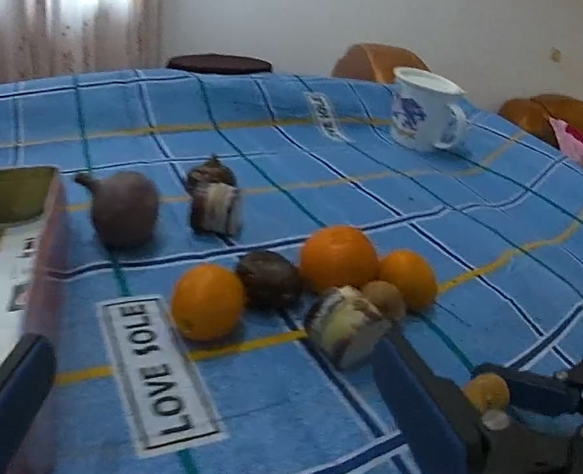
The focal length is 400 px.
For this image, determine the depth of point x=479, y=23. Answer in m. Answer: 2.245 m
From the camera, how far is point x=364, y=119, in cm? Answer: 55.5 cm
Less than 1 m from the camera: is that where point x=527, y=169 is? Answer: yep
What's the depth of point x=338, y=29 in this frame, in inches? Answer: 91.9 in
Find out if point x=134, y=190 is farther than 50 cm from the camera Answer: nope
